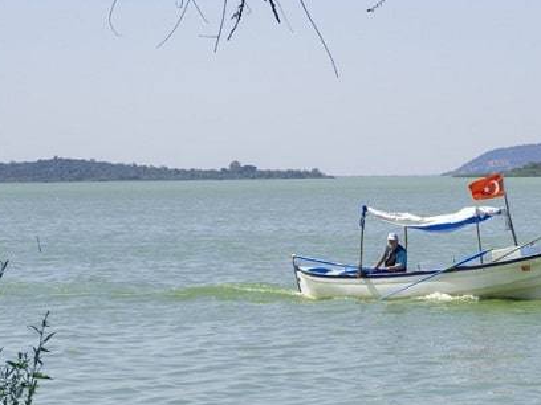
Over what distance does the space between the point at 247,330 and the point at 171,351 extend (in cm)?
324

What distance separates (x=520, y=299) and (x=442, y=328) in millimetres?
4160

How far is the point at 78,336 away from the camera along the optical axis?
22515 mm

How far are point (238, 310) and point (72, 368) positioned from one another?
9.55m

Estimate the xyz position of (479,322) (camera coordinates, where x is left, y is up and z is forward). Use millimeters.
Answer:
(-3910, -2249, 24047)

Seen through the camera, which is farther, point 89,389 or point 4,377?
point 89,389

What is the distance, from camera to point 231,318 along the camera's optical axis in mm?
25754

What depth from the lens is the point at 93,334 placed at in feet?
75.2

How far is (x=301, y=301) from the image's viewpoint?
28.6 metres

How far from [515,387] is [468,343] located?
4472 millimetres

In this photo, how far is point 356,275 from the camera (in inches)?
1034

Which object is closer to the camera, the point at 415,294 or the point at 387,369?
the point at 387,369

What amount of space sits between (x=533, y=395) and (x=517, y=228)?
61850 millimetres

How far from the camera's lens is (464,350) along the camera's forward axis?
20511 millimetres

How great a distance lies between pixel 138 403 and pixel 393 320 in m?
9.85

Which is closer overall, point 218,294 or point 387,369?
point 387,369

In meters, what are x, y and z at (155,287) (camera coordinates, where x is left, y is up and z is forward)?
(3.03, -2.26, 34.43)

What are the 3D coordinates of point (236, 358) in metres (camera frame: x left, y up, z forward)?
(0.50, -2.34, 19.52)

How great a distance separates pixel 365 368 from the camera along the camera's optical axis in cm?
1845

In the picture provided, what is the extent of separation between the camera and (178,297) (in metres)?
31.3

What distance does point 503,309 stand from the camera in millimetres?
25832

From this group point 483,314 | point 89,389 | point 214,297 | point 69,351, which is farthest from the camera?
point 214,297

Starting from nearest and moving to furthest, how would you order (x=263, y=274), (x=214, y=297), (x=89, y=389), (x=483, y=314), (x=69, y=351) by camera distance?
(x=89, y=389), (x=69, y=351), (x=483, y=314), (x=214, y=297), (x=263, y=274)
